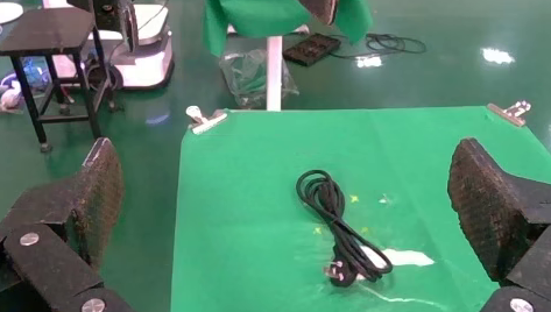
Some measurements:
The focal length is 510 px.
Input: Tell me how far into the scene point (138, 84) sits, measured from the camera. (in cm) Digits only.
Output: 198.9
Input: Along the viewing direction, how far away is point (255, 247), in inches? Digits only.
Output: 26.1
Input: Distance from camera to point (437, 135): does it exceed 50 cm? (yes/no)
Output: yes
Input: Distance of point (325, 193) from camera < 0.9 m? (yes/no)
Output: yes
